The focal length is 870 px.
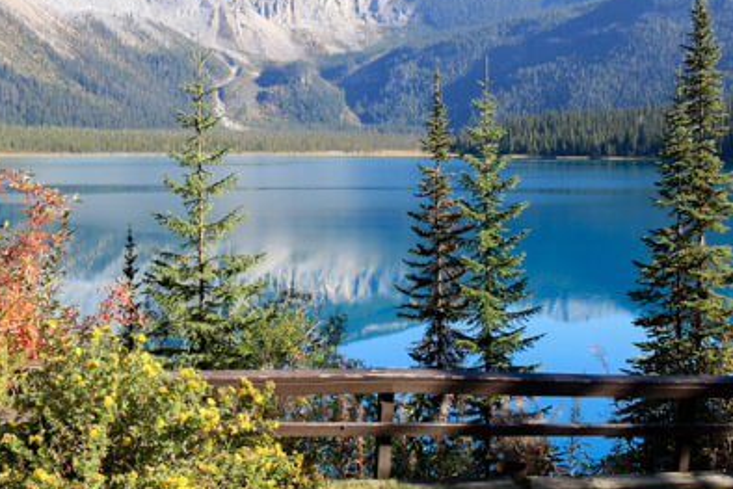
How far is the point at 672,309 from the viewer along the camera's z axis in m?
25.9

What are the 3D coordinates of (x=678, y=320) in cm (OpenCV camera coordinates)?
(892, 214, 2500)

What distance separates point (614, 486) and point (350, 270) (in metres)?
52.0

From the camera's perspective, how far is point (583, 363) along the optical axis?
3444cm

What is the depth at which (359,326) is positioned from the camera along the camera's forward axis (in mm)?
46544

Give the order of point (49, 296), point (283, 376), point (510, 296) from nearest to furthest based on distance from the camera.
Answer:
point (283, 376)
point (49, 296)
point (510, 296)

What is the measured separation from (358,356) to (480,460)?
74.9ft

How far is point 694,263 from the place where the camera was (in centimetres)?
2467

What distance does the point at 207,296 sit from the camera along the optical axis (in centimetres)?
2362

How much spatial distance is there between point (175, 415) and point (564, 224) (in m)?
71.8

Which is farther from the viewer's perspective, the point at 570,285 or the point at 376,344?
the point at 570,285

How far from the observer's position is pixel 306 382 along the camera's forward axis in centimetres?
807

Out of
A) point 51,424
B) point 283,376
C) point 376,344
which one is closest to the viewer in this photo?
point 51,424

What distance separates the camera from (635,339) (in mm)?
37962

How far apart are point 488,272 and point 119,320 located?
37.6 ft

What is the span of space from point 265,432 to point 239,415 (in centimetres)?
43

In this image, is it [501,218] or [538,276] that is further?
[538,276]

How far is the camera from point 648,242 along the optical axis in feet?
86.6

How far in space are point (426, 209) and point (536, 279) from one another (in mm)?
23978

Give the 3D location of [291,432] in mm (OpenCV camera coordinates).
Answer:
(-663, 1643, 7859)

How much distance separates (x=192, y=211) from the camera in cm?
2279

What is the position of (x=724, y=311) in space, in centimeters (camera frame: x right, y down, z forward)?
(990, 181, 2412)

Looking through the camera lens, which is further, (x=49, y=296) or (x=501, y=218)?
(x=501, y=218)
